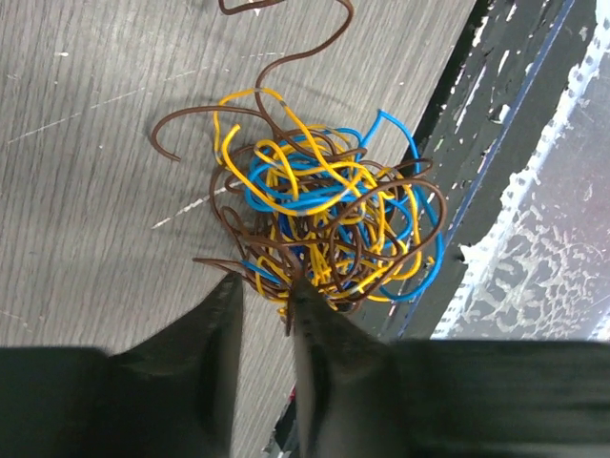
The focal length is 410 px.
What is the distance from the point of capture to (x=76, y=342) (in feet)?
0.583

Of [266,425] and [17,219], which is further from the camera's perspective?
[266,425]

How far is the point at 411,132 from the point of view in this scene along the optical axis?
0.770ft

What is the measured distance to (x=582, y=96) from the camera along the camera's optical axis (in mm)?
307

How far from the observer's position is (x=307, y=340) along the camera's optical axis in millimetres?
96

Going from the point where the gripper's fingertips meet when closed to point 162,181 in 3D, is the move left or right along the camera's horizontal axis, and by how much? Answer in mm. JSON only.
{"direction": "left", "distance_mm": 45}

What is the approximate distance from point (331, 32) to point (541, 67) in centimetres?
16.2

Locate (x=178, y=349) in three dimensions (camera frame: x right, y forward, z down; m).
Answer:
(-0.025, 0.078, 0.024)

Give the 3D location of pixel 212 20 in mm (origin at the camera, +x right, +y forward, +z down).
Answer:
(-35, 152, -78)

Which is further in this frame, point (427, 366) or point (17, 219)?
point (17, 219)

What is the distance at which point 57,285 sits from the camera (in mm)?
162

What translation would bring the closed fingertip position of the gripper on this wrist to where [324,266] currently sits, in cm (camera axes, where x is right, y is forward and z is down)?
(2.2, 2.4, -0.3)

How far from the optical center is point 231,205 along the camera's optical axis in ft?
0.627

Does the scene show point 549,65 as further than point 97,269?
Yes

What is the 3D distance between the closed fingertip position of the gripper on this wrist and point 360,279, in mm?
51

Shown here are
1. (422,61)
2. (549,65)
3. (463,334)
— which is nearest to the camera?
(422,61)

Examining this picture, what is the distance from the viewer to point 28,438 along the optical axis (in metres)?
0.029

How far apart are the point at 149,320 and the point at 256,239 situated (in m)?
0.070

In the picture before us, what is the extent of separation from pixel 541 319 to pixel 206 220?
0.410m

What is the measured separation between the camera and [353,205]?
160mm

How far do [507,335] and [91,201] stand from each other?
0.408 metres

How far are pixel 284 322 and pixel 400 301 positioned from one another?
0.326 ft

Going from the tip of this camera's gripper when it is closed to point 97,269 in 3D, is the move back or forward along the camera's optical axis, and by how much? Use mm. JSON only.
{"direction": "forward", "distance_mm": 20}

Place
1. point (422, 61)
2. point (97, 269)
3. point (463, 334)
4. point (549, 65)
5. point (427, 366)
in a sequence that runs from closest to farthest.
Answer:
point (427, 366)
point (97, 269)
point (422, 61)
point (549, 65)
point (463, 334)

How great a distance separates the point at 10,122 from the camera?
13.0cm

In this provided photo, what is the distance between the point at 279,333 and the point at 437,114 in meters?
0.158

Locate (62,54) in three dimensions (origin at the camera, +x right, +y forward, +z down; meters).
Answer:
(-0.081, 0.130, -0.058)
